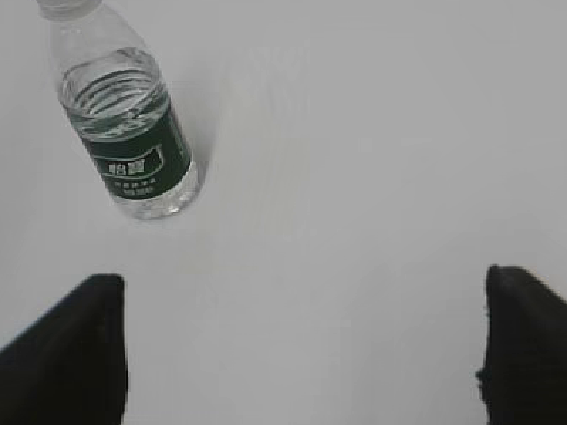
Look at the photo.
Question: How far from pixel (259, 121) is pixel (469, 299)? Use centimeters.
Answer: Approximately 20.5 cm

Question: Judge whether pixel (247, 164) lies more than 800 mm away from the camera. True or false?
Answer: False

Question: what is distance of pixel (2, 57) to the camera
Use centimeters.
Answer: Approximately 59.9 cm

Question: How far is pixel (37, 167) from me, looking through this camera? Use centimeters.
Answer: Approximately 51.1 cm

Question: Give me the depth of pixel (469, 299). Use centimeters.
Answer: Approximately 39.4 cm

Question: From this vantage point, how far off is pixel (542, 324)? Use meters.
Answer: Approximately 0.095 m

